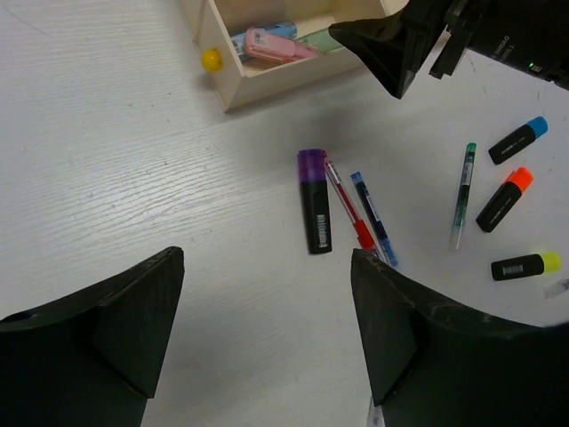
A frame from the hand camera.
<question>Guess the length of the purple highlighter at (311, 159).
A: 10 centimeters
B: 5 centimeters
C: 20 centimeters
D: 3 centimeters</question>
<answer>A</answer>
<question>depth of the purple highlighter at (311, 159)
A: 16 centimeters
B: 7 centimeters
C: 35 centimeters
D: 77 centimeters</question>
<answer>C</answer>
